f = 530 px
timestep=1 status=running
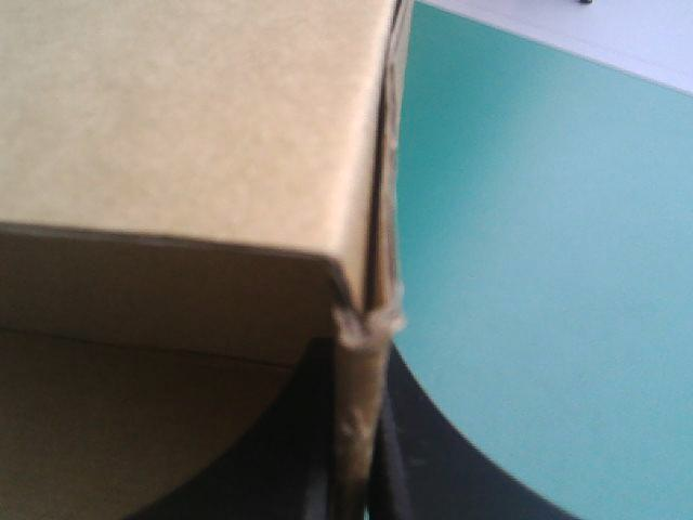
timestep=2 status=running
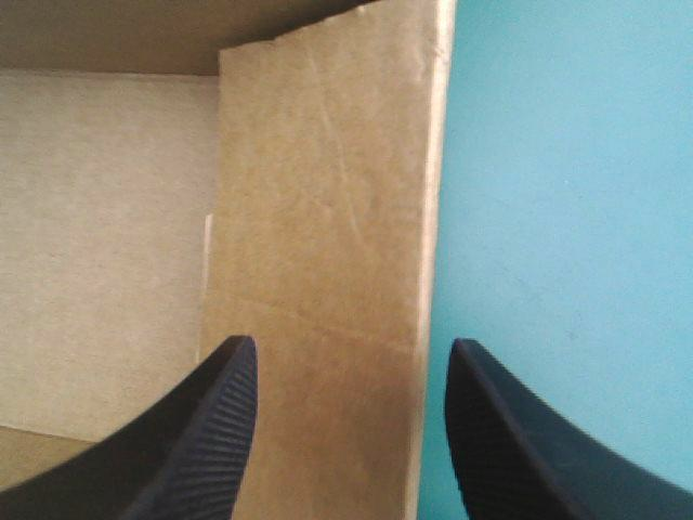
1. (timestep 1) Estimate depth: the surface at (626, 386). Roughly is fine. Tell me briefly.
28 cm or so.
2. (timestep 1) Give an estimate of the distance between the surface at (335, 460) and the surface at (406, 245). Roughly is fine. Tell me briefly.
Best guess: 25 cm.
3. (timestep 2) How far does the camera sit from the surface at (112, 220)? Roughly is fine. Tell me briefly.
28 cm.
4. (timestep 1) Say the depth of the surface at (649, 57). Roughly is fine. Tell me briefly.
It's roughly 49 cm from the lens.
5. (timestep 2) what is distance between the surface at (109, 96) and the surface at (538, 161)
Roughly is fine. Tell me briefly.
approx 22 cm
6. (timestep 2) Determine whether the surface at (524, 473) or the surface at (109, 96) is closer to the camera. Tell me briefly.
Closer: the surface at (524, 473)
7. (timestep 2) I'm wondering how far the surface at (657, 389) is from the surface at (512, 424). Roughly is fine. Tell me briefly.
Close to 19 cm.
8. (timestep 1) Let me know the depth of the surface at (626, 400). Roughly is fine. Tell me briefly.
Estimated at 28 cm.
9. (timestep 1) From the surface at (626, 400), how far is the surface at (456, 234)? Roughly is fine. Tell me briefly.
The distance is about 13 cm.
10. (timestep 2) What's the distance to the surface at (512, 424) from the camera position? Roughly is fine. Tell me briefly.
8 cm or so.
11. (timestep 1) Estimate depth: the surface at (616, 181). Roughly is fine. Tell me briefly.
Looks like 38 cm.
